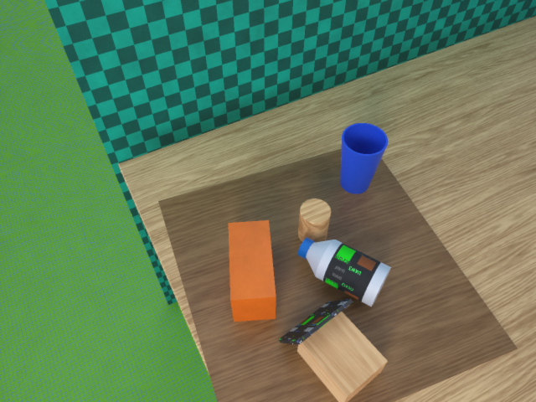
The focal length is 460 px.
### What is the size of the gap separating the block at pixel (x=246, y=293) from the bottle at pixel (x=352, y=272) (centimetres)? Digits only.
4

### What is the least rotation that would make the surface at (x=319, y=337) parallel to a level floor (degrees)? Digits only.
0

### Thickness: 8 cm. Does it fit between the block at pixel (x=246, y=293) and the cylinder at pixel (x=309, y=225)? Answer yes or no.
no

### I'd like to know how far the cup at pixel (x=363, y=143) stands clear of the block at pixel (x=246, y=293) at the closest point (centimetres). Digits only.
17

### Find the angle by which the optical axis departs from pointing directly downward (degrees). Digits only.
37

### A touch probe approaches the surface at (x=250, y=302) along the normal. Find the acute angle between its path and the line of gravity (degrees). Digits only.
89

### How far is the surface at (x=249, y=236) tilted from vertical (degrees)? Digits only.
90

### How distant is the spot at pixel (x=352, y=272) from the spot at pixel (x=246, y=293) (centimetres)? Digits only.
15

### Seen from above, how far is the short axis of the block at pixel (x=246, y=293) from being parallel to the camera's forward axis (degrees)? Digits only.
86

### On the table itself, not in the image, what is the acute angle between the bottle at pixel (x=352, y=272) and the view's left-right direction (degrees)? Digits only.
32

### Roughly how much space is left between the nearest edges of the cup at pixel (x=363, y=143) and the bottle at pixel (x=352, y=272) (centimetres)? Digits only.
12

